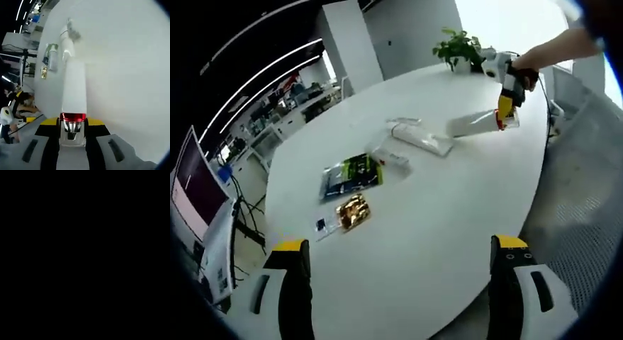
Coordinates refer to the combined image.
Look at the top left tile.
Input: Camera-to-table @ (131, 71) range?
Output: The table @ (131, 71) sits about 112 mm away.
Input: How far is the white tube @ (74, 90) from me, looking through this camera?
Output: Roughly 113 mm from the viewpoint.
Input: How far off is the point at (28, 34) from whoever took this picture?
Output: Estimated at 2483 mm.
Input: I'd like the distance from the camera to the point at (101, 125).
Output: About 83 mm from the camera.
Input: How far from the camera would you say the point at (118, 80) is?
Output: It's about 129 mm away.
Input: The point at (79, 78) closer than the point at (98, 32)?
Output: yes
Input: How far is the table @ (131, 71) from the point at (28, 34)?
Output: I'd say 4707 mm.
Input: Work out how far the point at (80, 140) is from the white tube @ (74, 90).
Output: Just about 74 mm.
